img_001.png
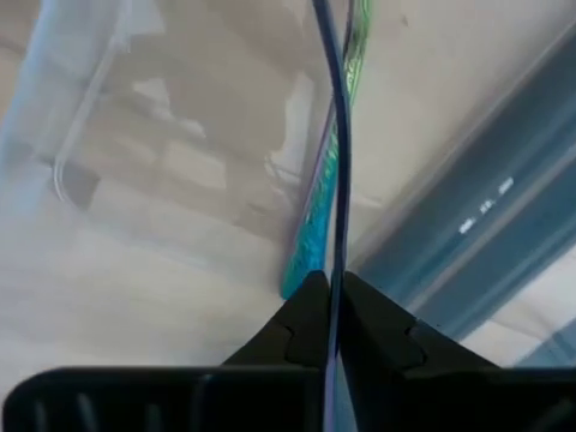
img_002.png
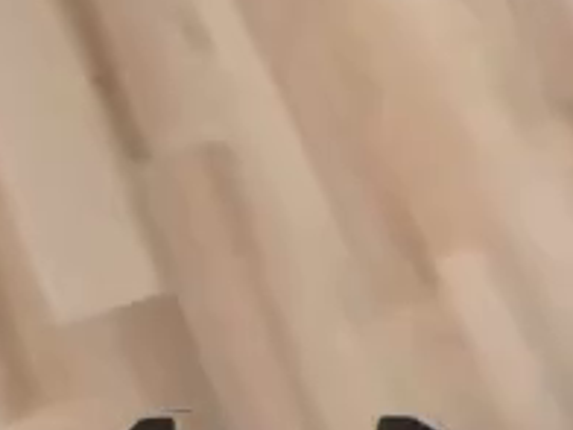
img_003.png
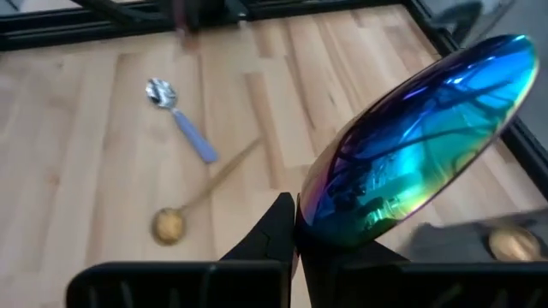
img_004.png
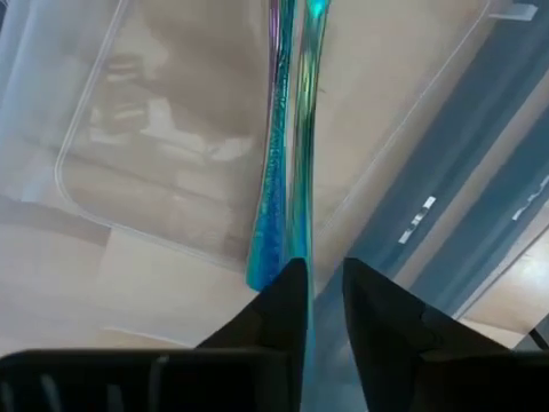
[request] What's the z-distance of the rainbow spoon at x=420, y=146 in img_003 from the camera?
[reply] The rainbow spoon at x=420, y=146 in img_003 appears at a camera distance of 2.5 inches.
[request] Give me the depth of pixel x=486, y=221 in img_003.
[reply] The distance from the camera to pixel x=486, y=221 in img_003 is 12.0 inches.
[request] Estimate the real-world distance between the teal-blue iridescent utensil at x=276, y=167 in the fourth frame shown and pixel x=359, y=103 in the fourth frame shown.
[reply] Going straight from the teal-blue iridescent utensil at x=276, y=167 in the fourth frame shown to pixel x=359, y=103 in the fourth frame shown covers 1.8 inches.
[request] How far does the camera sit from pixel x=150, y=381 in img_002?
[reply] Seen from the camera, pixel x=150, y=381 in img_002 lies at a depth of 12.3 inches.
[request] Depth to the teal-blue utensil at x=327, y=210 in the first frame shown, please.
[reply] The distance from the camera to the teal-blue utensil at x=327, y=210 in the first frame shown is 5.9 inches.
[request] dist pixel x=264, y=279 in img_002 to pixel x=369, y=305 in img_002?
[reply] Going straight from pixel x=264, y=279 in img_002 to pixel x=369, y=305 in img_002 covers 1.5 inches.
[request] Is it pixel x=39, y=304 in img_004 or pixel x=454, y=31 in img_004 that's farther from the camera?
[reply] Given pixel x=39, y=304 in img_004 and pixel x=454, y=31 in img_004, the farther one from the lens is pixel x=39, y=304 in img_004.
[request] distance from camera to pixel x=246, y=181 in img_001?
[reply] Relative to the camera, pixel x=246, y=181 in img_001 sits at a depth of 5.4 inches.
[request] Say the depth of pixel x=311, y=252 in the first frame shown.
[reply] The distance between the lens and pixel x=311, y=252 in the first frame shown is 6.3 inches.
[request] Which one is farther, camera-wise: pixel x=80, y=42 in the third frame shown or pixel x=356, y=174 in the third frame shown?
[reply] Between pixel x=80, y=42 in the third frame shown and pixel x=356, y=174 in the third frame shown, the one lying at greater depth is pixel x=80, y=42 in the third frame shown.
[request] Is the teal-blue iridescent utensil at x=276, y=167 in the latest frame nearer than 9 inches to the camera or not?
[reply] Yes
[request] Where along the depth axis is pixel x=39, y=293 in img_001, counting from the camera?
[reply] Looking through the camera, pixel x=39, y=293 in img_001 is about 5.8 inches away.
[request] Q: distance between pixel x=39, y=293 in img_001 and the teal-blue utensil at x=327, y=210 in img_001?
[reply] The 3D distance between pixel x=39, y=293 in img_001 and the teal-blue utensil at x=327, y=210 in img_001 comes to 4.4 inches.
